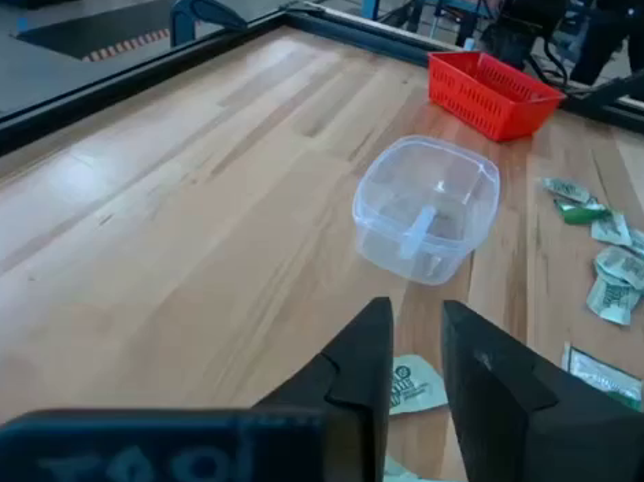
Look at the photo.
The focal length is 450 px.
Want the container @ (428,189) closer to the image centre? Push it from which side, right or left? Right.
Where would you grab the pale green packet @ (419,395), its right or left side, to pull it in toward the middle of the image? Left.
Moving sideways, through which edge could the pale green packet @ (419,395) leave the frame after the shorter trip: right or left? Right.
